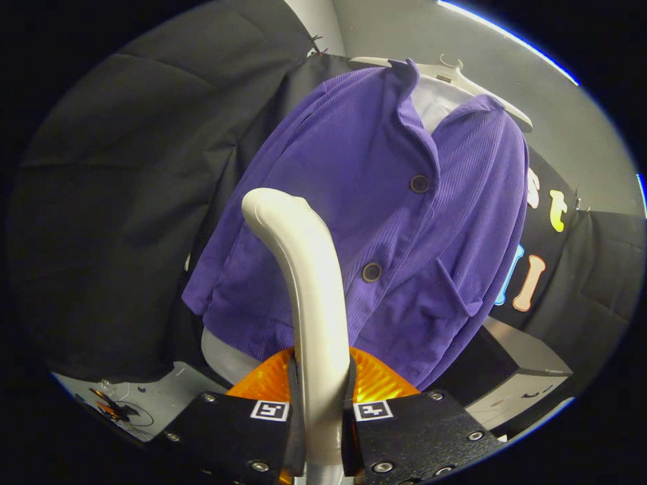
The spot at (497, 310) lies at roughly 25.7 in from the camera.
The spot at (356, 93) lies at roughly 9.4 in from the camera.
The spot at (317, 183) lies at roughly 9.6 in from the camera.
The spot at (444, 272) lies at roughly 8.0 in from the camera.
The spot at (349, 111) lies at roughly 9.5 in from the camera.
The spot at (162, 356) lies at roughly 25.3 in from the camera.
